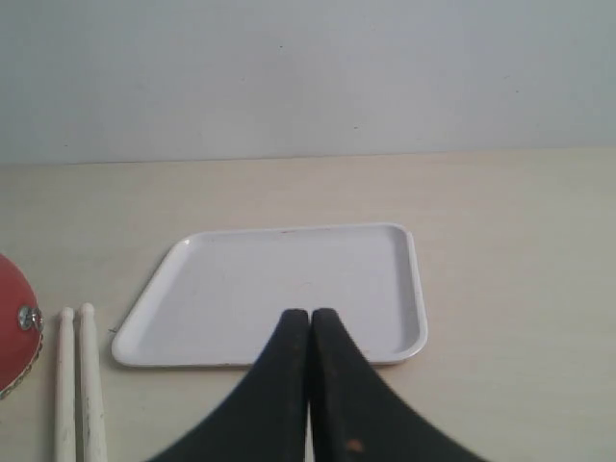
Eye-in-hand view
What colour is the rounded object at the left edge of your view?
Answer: Red
quick q: the spot at (91,387) farther from cam than the surface at (448,86)?
Answer: no
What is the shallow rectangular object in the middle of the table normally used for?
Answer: It is a tray, normally used for holding or carrying things.
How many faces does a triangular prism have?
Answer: Five
Give me the range from the camera to the surface at (215,177).
Answer: 0.703 m
Tell me the distance from the viewpoint to the tray at (173,260).
Answer: 0.509 m
How far is the surface at (25,32) from where the picture was taken?
Answer: 0.716 m
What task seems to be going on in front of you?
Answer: I can't tell for sure, but it may be placing the items on the left into the empty tray.
